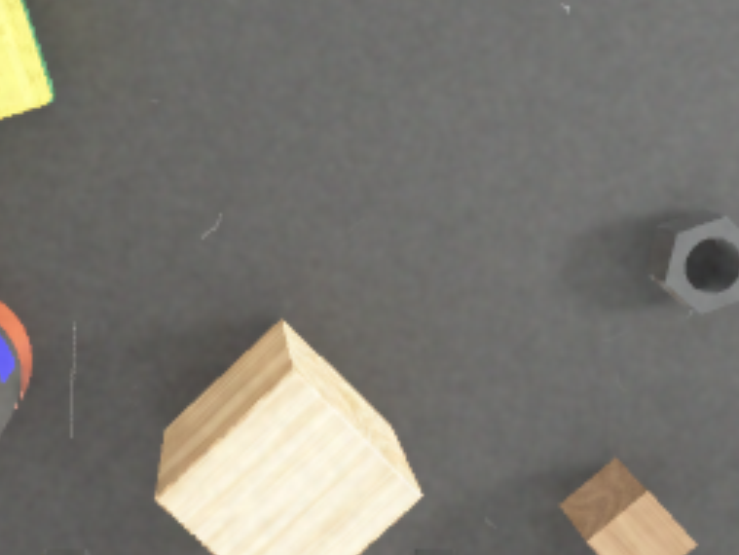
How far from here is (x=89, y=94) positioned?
10.63 inches

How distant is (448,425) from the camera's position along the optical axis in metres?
0.310

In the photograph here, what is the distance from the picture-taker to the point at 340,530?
0.260 meters

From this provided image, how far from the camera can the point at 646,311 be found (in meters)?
0.311

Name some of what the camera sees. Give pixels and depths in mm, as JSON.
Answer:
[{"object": "block", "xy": [284, 471], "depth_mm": 254}, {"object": "cube", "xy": [626, 527], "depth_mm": 300}, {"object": "nut", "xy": [725, 270], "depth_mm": 305}]

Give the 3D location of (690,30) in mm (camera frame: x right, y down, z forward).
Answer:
(94, -73, 293)

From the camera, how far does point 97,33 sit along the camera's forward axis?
0.267 m

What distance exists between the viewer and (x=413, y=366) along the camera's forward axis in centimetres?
30.4

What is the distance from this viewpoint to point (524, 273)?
30.2 centimetres

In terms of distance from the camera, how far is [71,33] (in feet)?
0.871
